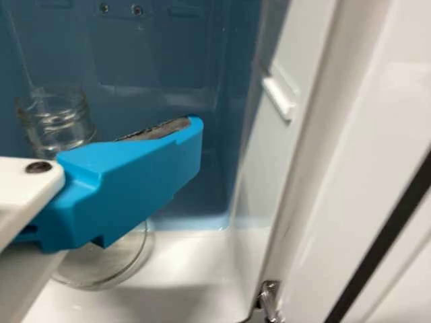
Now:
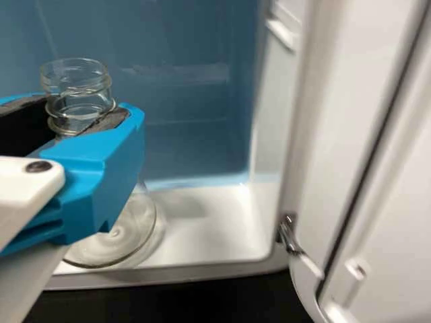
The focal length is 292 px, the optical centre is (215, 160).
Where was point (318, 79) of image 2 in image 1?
[314, 154]
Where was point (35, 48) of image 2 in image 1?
[4, 66]
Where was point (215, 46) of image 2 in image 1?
[203, 80]
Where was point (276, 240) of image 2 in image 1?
[255, 306]
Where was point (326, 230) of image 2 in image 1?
[312, 312]
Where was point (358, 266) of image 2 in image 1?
out of view
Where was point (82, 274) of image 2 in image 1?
out of view
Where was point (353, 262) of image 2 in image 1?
out of view
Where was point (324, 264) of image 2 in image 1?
out of view
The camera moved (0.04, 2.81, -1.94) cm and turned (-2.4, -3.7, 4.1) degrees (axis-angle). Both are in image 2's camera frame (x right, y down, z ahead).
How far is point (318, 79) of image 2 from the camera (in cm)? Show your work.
Same point in image 1: (314, 154)
Lens distortion: small
With the camera's turn undone = (314, 154) rotated by (2.4, 3.7, -4.1) degrees = (335, 134)
Shift in y = 134 − 79 = 55 px
Pixels from centre = 134 − 160 = -26 px
Depth = (focal length × move down − pixels from centre × move ahead) / shift = (292 × 2.81 − (-26) × (-1.94)) / 55 = (820.52 − 50.44) / 55 = 770.08 / 55 = 14.0 cm
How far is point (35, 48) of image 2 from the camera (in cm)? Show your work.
Same point in image 1: (4, 66)
Lens distortion: small
With the camera's turn undone = (4, 66) rotated by (2.4, 3.7, -4.1) degrees = (23, 71)
Shift in y = 71 − 48 = 23 px
Pixels from centre = 71 − 160 = -89 px
Depth = (focal length × move down − pixels from centre × move ahead) / shift = (292 × 2.81 − (-89) × (-1.94)) / 23 = (820.52 − 172.66) / 23 = 647.86 / 23 = 28.2 cm
